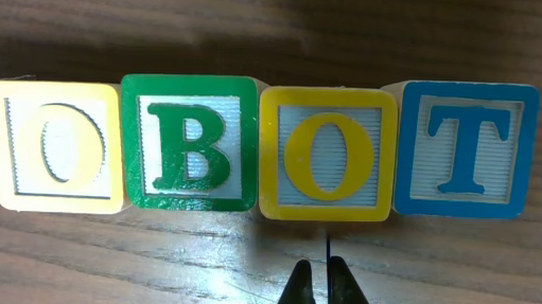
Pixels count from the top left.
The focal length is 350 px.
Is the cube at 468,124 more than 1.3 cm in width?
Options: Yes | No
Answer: Yes
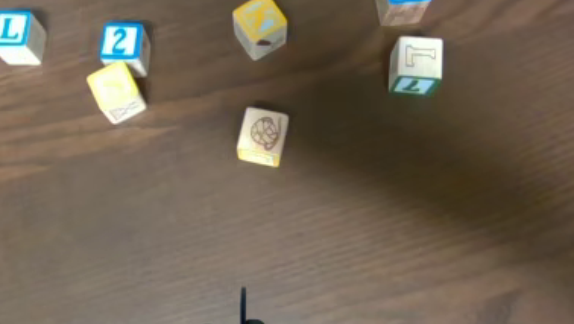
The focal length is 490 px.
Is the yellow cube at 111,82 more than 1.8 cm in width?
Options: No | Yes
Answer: Yes
